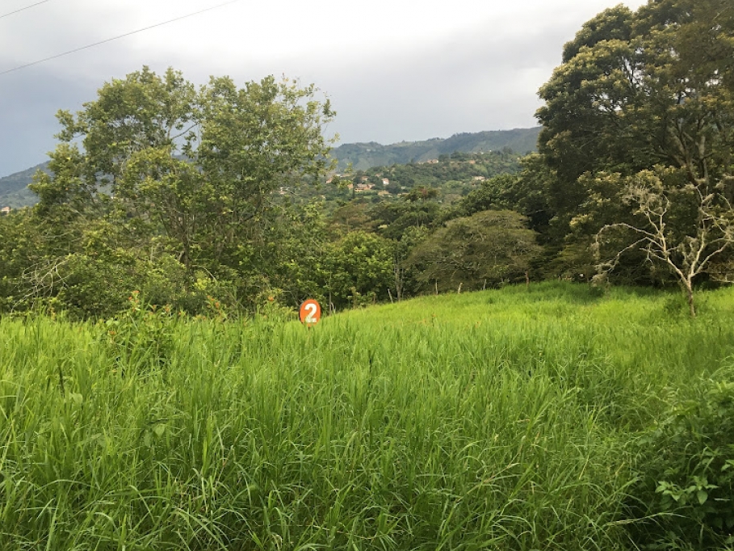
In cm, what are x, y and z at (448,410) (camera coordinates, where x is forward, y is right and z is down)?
(247, 46, 77)

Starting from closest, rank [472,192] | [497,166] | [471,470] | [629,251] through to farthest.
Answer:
1. [471,470]
2. [629,251]
3. [472,192]
4. [497,166]

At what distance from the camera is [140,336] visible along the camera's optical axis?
2811mm

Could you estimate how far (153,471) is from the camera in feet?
5.44

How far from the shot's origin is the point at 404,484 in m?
1.88

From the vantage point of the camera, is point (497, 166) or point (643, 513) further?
point (497, 166)

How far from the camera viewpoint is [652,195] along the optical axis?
7.13 m

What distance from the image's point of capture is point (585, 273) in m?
11.1

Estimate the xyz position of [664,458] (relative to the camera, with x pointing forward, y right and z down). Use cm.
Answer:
(223, 151, 93)

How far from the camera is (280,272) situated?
44.5 feet

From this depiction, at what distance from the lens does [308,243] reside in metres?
13.4

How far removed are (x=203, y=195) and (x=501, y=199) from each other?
50.9 feet

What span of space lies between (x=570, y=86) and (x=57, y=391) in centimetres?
1588

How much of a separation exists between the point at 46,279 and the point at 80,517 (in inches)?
370

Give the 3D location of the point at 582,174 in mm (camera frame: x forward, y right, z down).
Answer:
(14382, 7186, -3388)

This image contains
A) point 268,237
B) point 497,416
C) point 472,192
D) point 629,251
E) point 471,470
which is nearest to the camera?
point 471,470

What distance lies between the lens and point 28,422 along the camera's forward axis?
1689 millimetres

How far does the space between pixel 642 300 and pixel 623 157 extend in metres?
7.30

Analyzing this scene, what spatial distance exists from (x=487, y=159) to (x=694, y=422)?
249 ft

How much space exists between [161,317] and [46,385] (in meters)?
1.19

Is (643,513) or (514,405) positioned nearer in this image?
(643,513)

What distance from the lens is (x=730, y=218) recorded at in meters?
7.50

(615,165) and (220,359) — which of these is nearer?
(220,359)
